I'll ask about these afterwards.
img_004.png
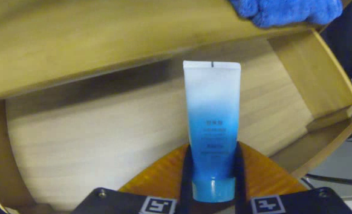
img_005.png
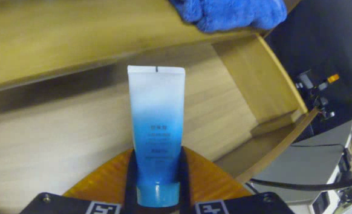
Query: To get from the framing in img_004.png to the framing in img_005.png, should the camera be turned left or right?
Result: right
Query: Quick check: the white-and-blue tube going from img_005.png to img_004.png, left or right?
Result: right
